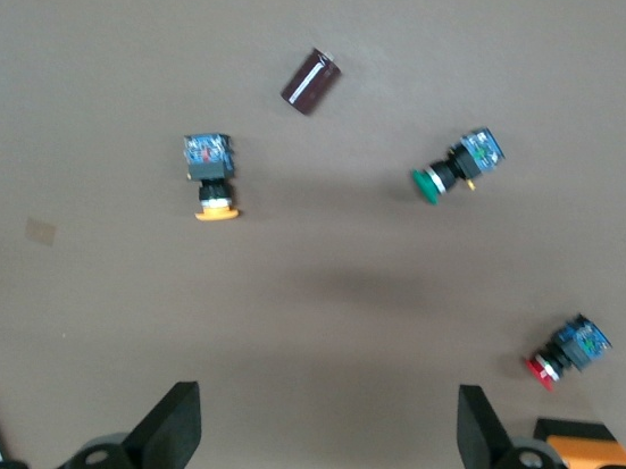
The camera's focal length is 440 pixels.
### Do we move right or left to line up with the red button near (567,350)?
right

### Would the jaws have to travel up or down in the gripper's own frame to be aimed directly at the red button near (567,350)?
down

